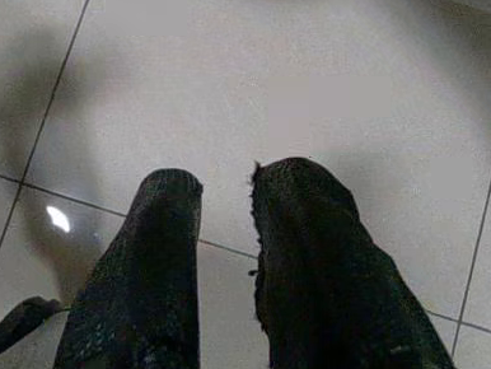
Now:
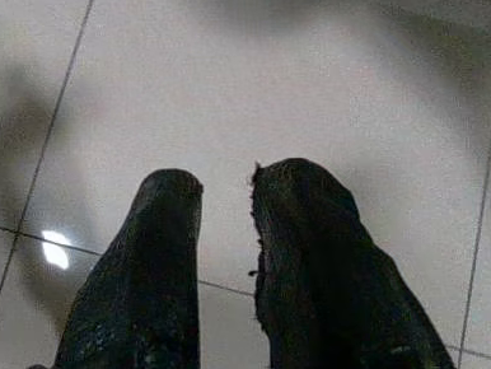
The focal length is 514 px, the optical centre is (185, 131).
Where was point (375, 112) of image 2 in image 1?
[389, 81]
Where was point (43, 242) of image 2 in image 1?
[48, 194]
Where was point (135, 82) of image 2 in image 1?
[145, 37]
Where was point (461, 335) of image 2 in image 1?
[460, 310]
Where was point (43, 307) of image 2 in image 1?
[44, 258]
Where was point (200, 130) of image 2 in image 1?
[209, 89]
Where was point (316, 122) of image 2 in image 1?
[327, 88]
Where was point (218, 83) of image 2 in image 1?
[229, 43]
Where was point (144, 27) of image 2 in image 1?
out of view
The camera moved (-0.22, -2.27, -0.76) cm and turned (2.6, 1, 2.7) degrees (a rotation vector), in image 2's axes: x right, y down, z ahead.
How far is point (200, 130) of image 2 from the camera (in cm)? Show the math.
Same point in image 1: (209, 89)
Lens distortion: small
Corrected for the turn = (209, 89) rotated by (-2.6, -1, -2.7) degrees = (199, 112)
Shift in y = 112 - 130 = -18 px
Pixels from centre = 112 - 131 = -19 px
Depth = (focal length * move down - pixels from centre * move ahead) / shift = (514 * (-2.27) - (-19) * (-0.76)) / (-18) = (-1166.78 - 14.44) / (-18) = -1181.22 / (-18) = 65.6 cm
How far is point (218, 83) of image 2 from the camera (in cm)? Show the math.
Same point in image 1: (229, 43)
Lens distortion: small
Corrected for the turn = (229, 43) rotated by (-2.6, -1, -2.7) degrees = (216, 65)
Shift in y = 65 - 83 = -18 px
Pixels from centre = 65 - 131 = -66 px
Depth = (focal length * move down - pixels from centre * move ahead) / shift = (514 * (-2.27) - (-66) * (-0.76)) / (-18) = (-1166.78 - 50.16) / (-18) = -1216.94 / (-18) = 67.6 cm
